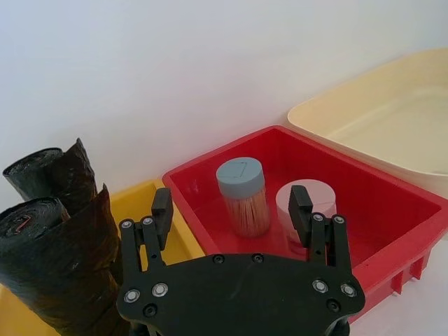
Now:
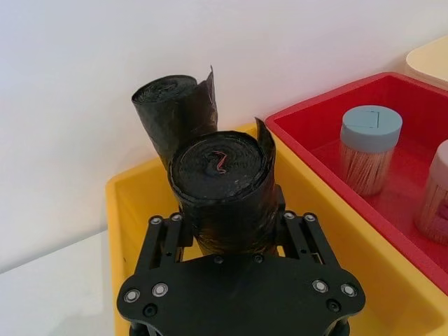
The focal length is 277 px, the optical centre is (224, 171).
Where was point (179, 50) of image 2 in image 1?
[70, 124]
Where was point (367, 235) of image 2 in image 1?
hidden
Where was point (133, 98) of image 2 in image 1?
[4, 172]
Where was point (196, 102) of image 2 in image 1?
[57, 171]
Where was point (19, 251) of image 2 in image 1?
out of view
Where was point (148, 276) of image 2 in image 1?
on the gripper
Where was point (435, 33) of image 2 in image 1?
[313, 92]
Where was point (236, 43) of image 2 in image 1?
[125, 114]
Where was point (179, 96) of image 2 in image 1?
[38, 168]
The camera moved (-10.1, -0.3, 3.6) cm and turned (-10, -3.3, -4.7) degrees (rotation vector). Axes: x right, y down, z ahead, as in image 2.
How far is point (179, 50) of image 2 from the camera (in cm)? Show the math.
In image 1: (70, 124)
Lens distortion: small
With the camera's turn undone = (70, 124) rotated by (10, 3.3, 4.7) degrees = (90, 62)
Parallax in x = 90 - 179 = -89 px
Pixels from centre = 90 - 224 = -134 px
Depth = (focal length × move right - pixels from centre × move ahead) / parallax = (277 × (-10.1) - (-134) × 3.6) / (-89) = (-2797.7 - (-482.4)) / (-89) = -2315.3 / (-89) = 26.0 cm
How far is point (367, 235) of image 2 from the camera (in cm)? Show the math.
In image 1: hidden, so can't triangulate
Estimated depth ≈ 18.3 cm
